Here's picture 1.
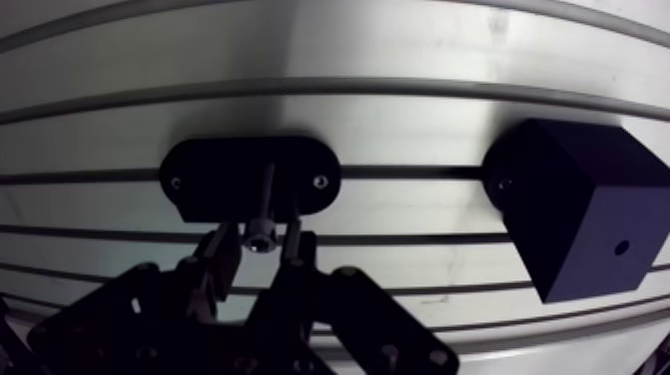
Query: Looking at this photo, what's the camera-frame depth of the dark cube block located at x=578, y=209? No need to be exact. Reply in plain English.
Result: From the viewpoint of this photo, the dark cube block located at x=578, y=209 is 0.14 meters away.
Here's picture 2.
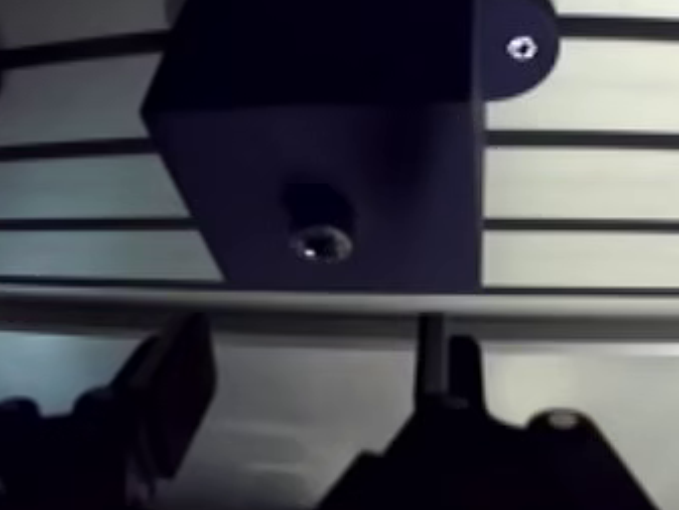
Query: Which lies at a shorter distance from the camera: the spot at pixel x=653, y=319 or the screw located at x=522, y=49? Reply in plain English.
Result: Of the spot at pixel x=653, y=319 and the screw located at x=522, y=49, the lower depth value goes to the screw located at x=522, y=49.
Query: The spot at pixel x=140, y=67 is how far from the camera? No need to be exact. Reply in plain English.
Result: The spot at pixel x=140, y=67 lies at roughly 0.26 meters from the camera.
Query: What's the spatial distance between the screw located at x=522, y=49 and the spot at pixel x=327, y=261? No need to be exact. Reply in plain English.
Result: Straight-line distance, the screw located at x=522, y=49 to the spot at pixel x=327, y=261: 0.08 meters.
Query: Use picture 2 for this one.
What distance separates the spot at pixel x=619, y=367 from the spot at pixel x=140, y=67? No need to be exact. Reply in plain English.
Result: Between the spot at pixel x=619, y=367 and the spot at pixel x=140, y=67, the distance is 0.27 meters.
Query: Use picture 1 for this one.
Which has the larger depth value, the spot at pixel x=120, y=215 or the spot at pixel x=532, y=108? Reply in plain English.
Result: Measured from the camera, the farther of the spot at pixel x=120, y=215 and the spot at pixel x=532, y=108 is the spot at pixel x=120, y=215.
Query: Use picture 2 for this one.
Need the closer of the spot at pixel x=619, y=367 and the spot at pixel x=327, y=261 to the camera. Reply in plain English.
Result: Of the spot at pixel x=619, y=367 and the spot at pixel x=327, y=261, the shallower in depth is the spot at pixel x=327, y=261.
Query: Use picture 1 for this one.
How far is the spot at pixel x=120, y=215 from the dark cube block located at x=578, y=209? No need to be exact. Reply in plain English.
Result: From the spot at pixel x=120, y=215 to the dark cube block located at x=578, y=209 it is 0.27 meters.
